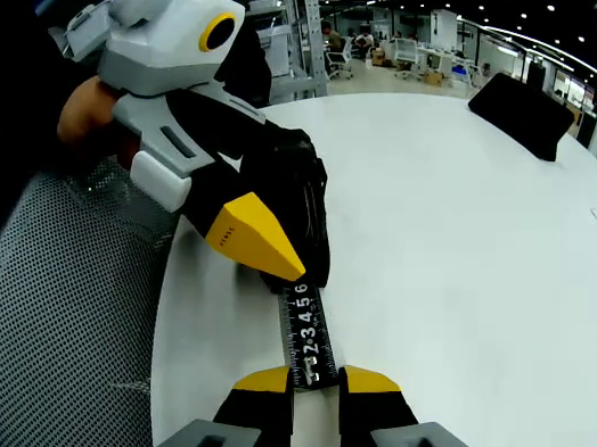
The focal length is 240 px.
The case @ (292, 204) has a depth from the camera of 126 millimeters.
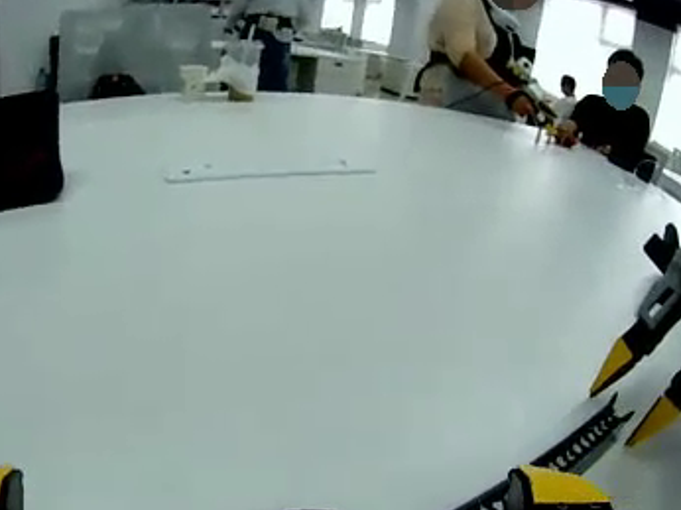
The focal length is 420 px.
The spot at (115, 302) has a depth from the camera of 278 millimeters.
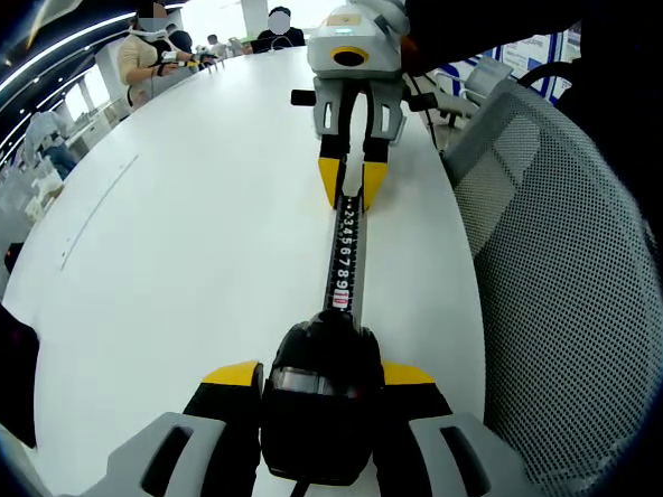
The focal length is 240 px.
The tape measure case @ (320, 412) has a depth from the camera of 66 millimeters.
